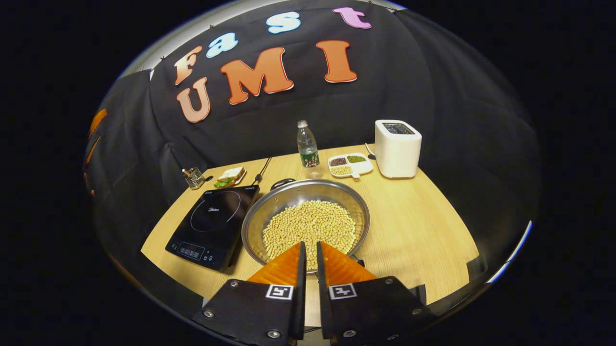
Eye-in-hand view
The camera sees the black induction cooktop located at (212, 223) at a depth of 35.3 cm.
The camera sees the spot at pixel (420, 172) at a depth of 43.7 cm.
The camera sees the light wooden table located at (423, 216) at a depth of 28.7 cm.
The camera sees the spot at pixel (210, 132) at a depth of 75.8 cm.
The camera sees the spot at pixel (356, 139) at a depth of 79.9 cm.
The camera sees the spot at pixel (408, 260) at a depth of 20.7 cm.
